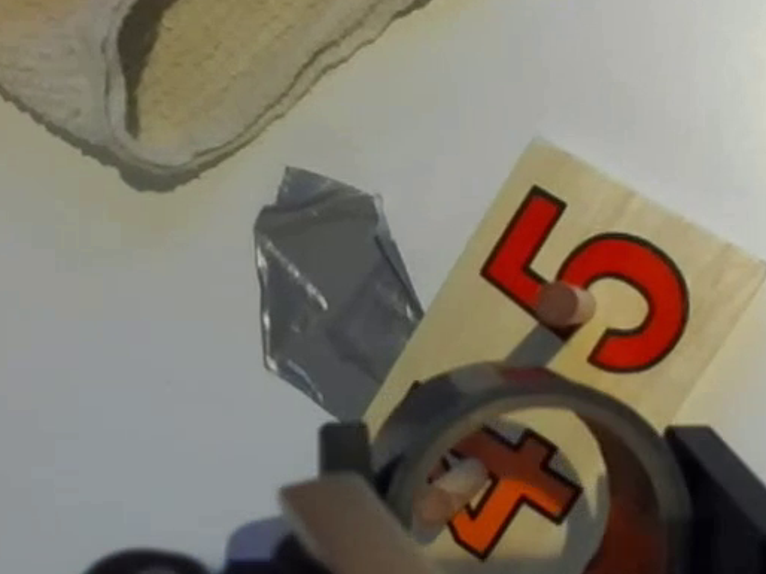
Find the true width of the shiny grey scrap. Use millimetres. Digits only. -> 43
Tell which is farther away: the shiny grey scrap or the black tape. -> shiny grey scrap
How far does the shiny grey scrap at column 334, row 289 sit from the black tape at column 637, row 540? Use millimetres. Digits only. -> 104
